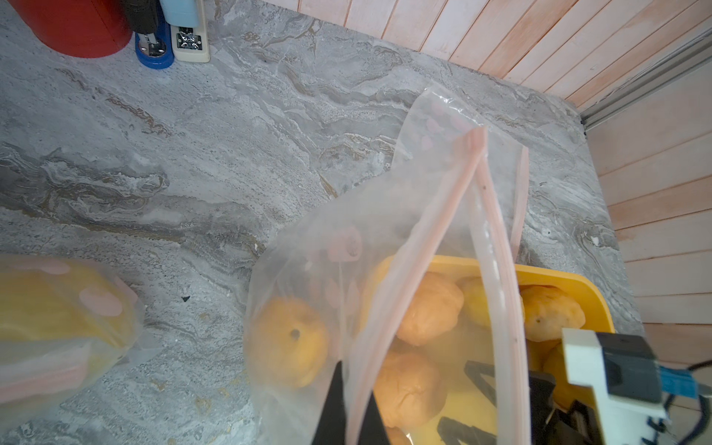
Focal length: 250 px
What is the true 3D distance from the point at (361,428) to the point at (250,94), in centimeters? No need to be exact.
36 centimeters
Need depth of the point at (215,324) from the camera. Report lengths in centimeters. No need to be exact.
25 centimeters
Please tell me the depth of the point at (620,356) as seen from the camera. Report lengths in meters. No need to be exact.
0.16 meters
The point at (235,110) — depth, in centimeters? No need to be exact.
31 centimeters
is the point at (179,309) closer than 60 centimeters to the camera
yes
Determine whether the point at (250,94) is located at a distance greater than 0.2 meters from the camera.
yes
